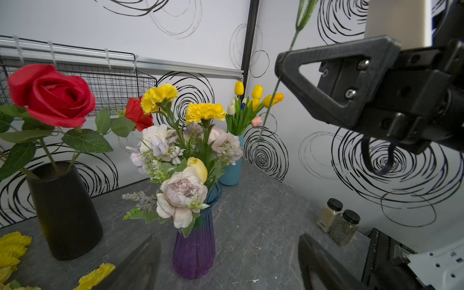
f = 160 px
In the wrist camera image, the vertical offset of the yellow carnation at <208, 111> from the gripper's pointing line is 1.7 cm up.
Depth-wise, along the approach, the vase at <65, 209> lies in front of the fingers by 18.6 cm.
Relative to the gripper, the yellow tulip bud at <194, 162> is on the left.
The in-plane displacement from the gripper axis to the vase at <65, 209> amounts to 34.8 cm left and 17.7 cm down.
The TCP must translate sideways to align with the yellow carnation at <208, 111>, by 3.5 cm left.
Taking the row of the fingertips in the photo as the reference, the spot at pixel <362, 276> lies below it.
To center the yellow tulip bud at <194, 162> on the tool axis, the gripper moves 5.7 cm left and 4.7 cm down.
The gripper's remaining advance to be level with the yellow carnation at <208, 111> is 19.6 cm.
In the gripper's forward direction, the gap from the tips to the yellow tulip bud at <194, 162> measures 15.3 cm.
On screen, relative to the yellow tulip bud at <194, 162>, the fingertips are lower.
